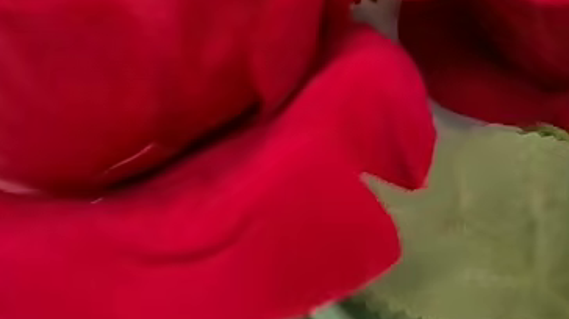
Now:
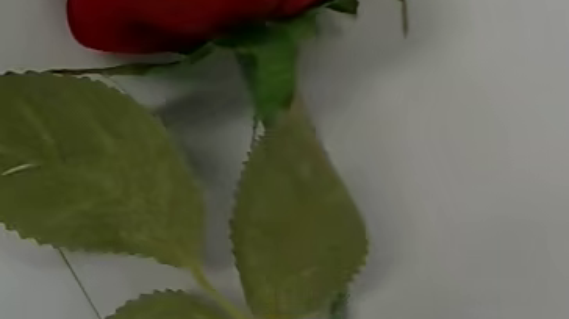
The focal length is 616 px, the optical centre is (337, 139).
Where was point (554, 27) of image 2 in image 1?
out of view
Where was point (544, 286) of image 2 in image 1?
out of view
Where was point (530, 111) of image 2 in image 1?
out of view
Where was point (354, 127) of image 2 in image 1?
out of view
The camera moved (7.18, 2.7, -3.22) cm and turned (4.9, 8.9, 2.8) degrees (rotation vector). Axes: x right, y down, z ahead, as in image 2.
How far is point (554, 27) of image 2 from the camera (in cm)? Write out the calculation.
Match in image 1: out of view, so can't triangulate
Depth ≈ 19.6 cm
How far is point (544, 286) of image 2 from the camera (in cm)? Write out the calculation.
Match in image 1: out of view, so can't triangulate
Depth ≈ 18.8 cm
